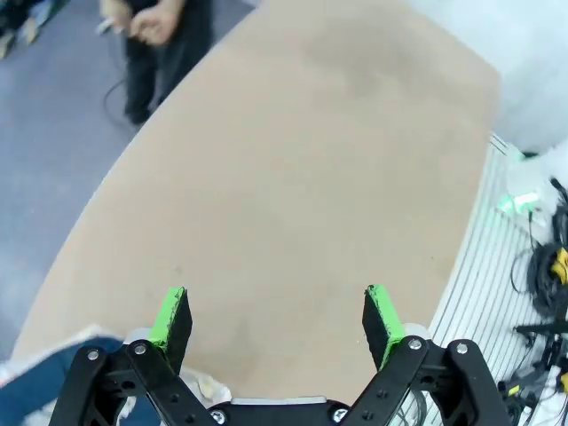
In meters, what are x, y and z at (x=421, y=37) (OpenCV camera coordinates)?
(0.329, -0.430, 0.639)

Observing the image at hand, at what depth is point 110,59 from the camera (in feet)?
4.812

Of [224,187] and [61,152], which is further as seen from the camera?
[61,152]

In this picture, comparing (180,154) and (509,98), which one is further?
(509,98)

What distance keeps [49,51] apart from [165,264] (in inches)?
76.90

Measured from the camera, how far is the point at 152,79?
1.131 m

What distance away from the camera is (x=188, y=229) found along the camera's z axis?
472 mm

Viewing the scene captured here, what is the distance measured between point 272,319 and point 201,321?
0.104 meters

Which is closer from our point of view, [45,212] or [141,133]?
[141,133]

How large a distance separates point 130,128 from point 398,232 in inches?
53.69

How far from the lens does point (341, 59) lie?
58.4 centimetres

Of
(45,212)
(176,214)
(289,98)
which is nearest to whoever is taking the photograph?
(176,214)

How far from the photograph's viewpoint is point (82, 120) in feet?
4.506

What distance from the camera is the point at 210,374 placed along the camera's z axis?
43.0cm

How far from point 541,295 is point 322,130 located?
0.770 metres

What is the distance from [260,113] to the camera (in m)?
0.531

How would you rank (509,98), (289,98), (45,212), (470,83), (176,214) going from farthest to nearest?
1. (45,212)
2. (509,98)
3. (470,83)
4. (289,98)
5. (176,214)

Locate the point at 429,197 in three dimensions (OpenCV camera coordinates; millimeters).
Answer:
(265, -36, 547)

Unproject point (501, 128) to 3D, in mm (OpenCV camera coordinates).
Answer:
(796, -325, 954)

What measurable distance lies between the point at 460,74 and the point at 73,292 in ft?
2.969

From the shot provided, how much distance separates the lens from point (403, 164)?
55.2 cm

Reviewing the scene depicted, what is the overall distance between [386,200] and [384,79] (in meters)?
0.257

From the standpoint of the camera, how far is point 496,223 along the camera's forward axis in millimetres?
728
